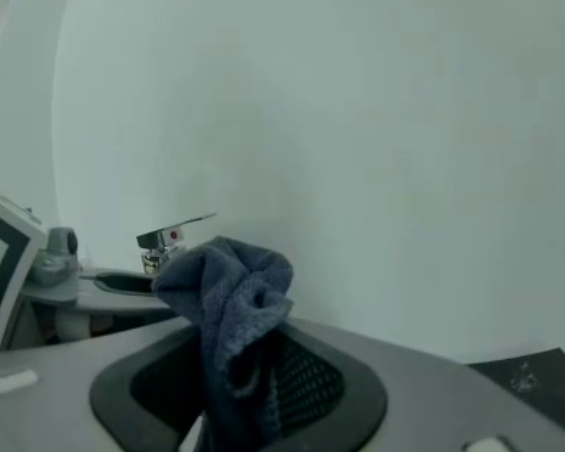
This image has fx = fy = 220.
Find the distance between point (286, 161) and the camera. A rough figure will do.
Answer:
Judging by eye, point (286, 161) is 23 cm from the camera.
Give me the difference in range between point (105, 203) and point (334, 122), the first being farther. A rough figure will do.
Answer:
In this image, point (105, 203) is behind point (334, 122) by roughly 13 cm.
What's the z-distance of the cloth seen at (237, 277) from the camera? A rough figure will do.
Answer:
The camera is separated from the cloth seen at (237, 277) by 9 cm.
What distance is point (136, 118) from the camera at? A rough figure will do.
Answer:
Point (136, 118) lies at roughly 28 cm from the camera.
Depth reading at point (139, 187)? A rough figure will do.
Answer:
The distance between the lens and point (139, 187) is 31 cm.
Could you estimate how far point (429, 237) is from the camera? A rough figure will do.
Answer:
From the lens, point (429, 237) is about 20 cm away.
